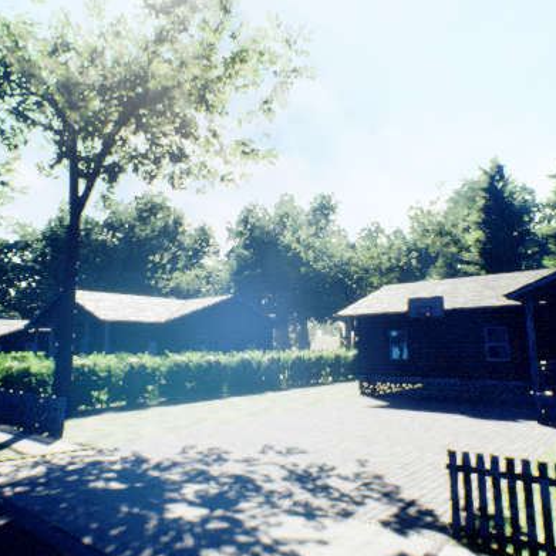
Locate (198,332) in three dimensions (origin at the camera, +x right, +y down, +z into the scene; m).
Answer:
(-5.73, 3.95, 33.19)

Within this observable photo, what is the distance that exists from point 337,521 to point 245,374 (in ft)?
70.6

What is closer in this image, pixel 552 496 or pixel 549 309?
pixel 552 496

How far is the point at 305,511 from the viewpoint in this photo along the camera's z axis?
7814 mm

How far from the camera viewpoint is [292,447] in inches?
503

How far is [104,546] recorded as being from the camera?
6.54 m

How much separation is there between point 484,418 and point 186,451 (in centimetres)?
1114

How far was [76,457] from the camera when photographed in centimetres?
1183

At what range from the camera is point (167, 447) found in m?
13.0

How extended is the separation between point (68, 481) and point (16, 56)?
2020 cm

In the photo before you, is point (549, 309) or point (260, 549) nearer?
point (260, 549)

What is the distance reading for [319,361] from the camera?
1377 inches

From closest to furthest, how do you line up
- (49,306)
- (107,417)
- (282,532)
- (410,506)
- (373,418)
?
(282,532) < (410,506) < (373,418) < (107,417) < (49,306)

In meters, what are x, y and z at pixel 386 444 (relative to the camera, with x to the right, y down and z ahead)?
(3.08, 4.74, 12.91)

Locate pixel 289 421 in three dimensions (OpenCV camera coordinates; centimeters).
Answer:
(45, 537, 1703)

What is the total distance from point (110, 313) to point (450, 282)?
21.0 meters

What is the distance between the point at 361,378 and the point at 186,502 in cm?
1883

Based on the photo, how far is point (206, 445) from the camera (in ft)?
43.1

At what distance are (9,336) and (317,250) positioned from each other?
44035 millimetres

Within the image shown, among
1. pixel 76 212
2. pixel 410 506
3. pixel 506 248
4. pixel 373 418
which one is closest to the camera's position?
pixel 410 506

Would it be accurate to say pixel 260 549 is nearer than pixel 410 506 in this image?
Yes

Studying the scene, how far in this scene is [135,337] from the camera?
34.6m

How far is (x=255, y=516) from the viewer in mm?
7514
